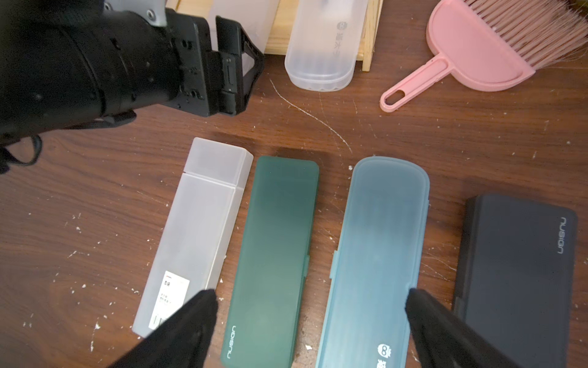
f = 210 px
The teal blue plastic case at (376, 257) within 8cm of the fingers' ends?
no
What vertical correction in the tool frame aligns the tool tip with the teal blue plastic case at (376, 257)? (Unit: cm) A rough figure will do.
6cm down
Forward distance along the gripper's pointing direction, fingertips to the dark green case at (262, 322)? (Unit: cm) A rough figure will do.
6cm
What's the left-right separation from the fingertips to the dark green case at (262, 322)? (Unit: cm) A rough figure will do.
4cm to the left
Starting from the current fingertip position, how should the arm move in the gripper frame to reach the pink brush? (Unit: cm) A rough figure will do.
20cm to the right, 12cm up and 21cm forward
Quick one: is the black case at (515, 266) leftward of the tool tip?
no
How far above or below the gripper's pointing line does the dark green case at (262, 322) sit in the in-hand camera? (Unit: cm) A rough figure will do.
11cm down
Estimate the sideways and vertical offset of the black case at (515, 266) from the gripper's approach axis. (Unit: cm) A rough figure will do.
18cm to the right and 5cm down
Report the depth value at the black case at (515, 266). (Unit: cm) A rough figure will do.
17cm
